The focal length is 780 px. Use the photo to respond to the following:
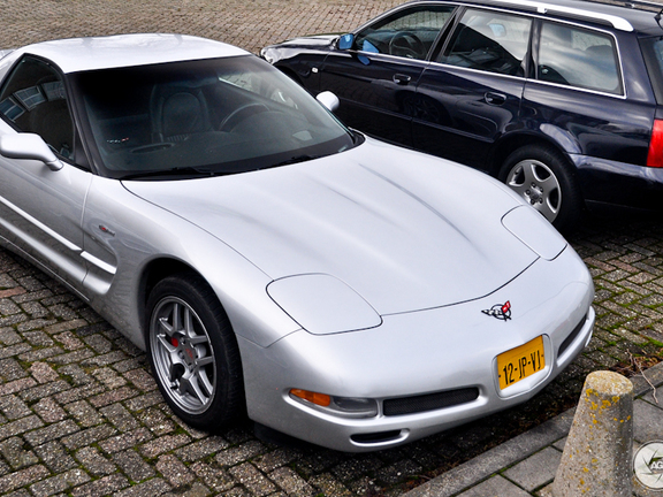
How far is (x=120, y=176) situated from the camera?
3.99 meters

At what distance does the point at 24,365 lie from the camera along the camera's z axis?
163 inches

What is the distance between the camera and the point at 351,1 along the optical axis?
17573 mm

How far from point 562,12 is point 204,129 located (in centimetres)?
317

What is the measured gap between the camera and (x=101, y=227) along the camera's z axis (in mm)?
3906

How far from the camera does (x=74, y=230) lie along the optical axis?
162 inches

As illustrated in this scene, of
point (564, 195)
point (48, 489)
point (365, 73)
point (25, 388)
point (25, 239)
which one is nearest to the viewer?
point (48, 489)

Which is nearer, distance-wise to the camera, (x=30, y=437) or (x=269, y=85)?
(x=30, y=437)

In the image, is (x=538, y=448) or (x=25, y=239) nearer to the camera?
(x=538, y=448)

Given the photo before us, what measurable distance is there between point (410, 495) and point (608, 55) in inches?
152

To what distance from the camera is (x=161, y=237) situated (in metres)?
3.57

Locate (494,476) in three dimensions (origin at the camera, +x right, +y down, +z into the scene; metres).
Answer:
(0.68, 0.95, 3.27)

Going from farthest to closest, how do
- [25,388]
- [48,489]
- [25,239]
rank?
[25,239], [25,388], [48,489]

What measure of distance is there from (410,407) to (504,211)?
149cm

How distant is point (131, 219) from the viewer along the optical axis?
374 cm

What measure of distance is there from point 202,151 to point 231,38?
9352mm

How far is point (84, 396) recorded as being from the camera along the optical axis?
12.7ft

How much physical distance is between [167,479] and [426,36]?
4.75 meters

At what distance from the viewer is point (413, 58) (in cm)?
679

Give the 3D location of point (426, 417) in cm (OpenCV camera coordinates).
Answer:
(38, 67, 311)

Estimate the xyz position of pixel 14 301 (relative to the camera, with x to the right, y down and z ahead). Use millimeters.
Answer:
(-1975, 333, 4825)

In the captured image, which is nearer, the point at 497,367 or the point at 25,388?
the point at 497,367

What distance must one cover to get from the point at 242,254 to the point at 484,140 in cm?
336
